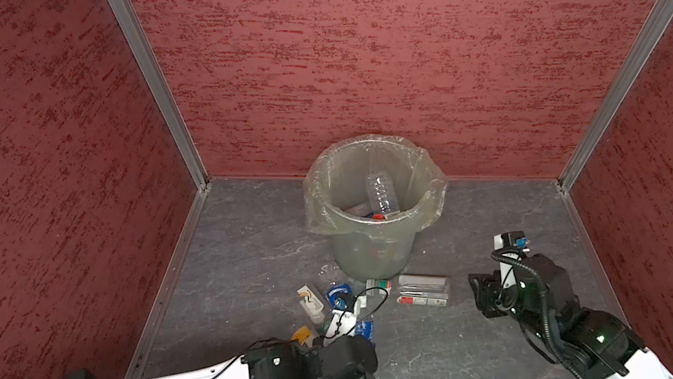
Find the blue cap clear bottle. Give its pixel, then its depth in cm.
(381, 186), 99.9 cm
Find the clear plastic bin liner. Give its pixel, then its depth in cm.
(396, 191), 98.2 cm
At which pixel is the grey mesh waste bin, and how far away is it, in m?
(396, 191), 0.982 m
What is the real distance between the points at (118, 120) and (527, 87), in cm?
100.5
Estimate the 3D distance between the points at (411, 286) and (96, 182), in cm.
74.9
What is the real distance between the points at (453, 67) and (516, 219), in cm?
48.4
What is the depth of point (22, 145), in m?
0.623
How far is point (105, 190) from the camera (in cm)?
82.1
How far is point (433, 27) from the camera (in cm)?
88.1
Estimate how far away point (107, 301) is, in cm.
83.0
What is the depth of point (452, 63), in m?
0.953
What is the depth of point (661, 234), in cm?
87.4
